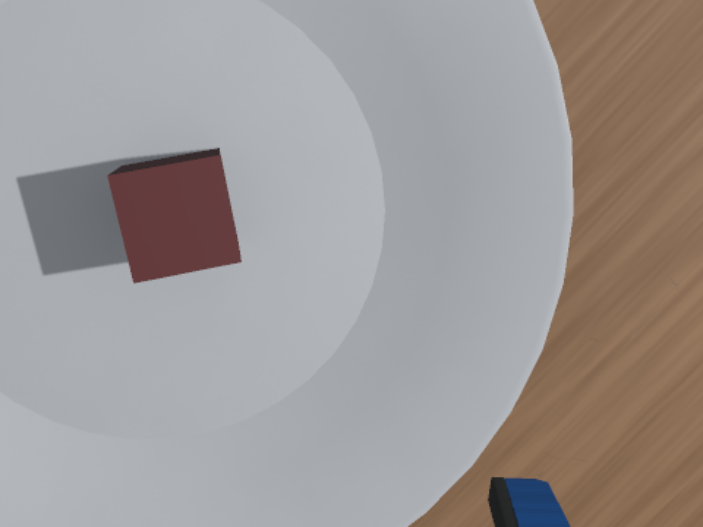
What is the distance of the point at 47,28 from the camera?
19.7 centimetres

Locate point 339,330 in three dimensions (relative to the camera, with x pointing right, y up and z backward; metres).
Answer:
(-0.004, -0.022, -0.233)

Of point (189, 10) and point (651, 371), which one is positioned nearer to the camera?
point (189, 10)

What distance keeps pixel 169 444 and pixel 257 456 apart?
29 millimetres

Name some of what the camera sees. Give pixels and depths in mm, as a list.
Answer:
- cube (175, 215): 186 mm
- plate (220, 371): 229 mm

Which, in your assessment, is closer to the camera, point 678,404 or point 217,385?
point 217,385

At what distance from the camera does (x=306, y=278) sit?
8.95 inches

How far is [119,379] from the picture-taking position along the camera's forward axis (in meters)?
0.223

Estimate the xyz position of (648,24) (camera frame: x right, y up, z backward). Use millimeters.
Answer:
(96, 78, -234)

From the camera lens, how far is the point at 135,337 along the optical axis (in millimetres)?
221

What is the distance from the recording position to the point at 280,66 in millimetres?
211

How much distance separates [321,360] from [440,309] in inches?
1.67

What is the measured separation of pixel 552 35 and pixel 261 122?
0.097 meters

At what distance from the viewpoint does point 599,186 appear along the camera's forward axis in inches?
9.59

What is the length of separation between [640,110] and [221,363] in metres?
0.162

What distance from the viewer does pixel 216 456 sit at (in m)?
0.232

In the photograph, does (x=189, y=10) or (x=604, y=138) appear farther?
(x=604, y=138)

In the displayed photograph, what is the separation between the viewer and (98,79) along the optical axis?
0.202 meters
